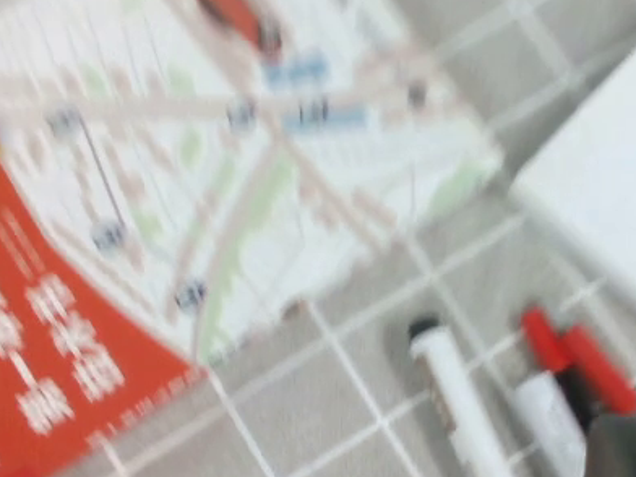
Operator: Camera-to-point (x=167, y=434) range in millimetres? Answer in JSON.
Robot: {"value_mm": 381}
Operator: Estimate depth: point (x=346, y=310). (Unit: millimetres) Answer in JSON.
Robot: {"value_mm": 392}
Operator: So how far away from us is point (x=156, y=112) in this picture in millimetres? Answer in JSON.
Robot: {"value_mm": 403}
